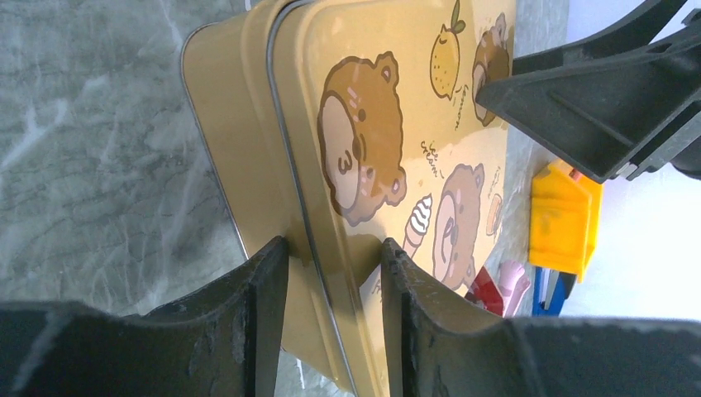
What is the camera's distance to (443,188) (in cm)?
18.5

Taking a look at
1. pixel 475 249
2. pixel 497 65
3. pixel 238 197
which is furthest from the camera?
pixel 475 249

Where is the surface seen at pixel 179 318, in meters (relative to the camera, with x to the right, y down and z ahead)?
(-0.031, 0.022, 0.065)

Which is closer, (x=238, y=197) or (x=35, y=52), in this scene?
(x=35, y=52)

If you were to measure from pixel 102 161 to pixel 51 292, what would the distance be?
0.157 feet

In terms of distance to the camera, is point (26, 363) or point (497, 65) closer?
point (26, 363)

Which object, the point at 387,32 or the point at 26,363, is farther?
the point at 387,32

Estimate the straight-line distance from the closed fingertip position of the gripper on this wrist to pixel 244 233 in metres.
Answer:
0.04

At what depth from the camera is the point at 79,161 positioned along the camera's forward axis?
12.2 centimetres

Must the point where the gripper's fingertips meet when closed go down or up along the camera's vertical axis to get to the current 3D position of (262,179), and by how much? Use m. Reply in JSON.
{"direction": "up", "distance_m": 0.025}

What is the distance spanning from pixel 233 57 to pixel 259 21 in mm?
16

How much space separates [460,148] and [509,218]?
12.99 inches

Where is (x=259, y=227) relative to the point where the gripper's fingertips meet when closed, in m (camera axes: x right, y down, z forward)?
(-0.032, -0.006, 0.002)

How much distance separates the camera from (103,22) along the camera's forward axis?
0.398ft

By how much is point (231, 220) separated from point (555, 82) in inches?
6.95

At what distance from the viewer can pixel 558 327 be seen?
0.03 metres

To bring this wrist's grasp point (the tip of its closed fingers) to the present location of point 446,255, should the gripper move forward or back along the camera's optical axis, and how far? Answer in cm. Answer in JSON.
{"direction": "forward", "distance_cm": 5.2}

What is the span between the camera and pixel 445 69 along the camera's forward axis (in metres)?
0.17

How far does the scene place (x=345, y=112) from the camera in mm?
119

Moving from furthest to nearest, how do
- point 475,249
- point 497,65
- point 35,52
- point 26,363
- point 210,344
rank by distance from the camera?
point 475,249 > point 497,65 > point 35,52 > point 210,344 > point 26,363

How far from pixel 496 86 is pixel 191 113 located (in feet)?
0.51

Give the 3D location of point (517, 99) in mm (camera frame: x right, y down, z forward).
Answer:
(91, -55, 191)

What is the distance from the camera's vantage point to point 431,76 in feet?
0.51

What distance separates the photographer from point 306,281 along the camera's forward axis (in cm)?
14.3

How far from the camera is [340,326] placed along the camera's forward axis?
5.67 inches

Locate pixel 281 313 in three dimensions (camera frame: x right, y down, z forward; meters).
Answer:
(-0.023, 0.039, 0.122)

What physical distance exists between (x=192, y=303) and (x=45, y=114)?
8.9cm
